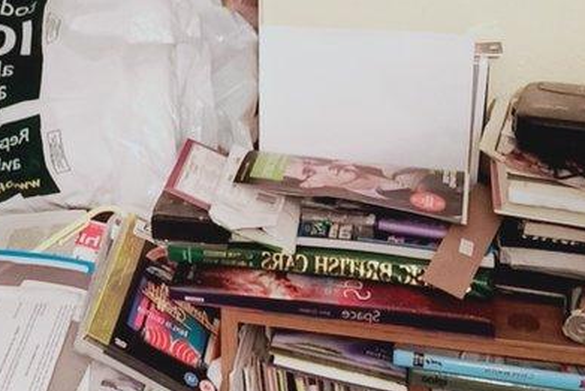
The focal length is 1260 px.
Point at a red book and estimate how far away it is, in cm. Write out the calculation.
Location: (326, 297)
Edge pixels: (174, 279), (491, 321)
Span in pixels = sqrt((491 - 174)^2 + (321 - 279)^2) = 320 px
Physical span ≈ 26.9 cm
Depth = focal length * physical span / span in pixels = 1260 * 26.9 / 320 = 105.9 cm
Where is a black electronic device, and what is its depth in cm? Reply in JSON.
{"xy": [573, 125], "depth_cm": 101.2}
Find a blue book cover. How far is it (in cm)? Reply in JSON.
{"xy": [584, 382], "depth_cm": 101.4}
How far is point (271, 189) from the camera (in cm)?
109.4
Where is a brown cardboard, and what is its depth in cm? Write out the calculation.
Location: (464, 246)
Edge pixels: (442, 289), (489, 191)
Span in pixels = sqrt((489 - 442)^2 + (289 - 191)^2) = 109 px
Physical span ≈ 9.0 cm
Depth = focal length * physical span / span in pixels = 1260 * 9.0 / 109 = 104.0 cm
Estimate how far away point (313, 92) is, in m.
1.154
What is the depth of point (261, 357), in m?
1.135
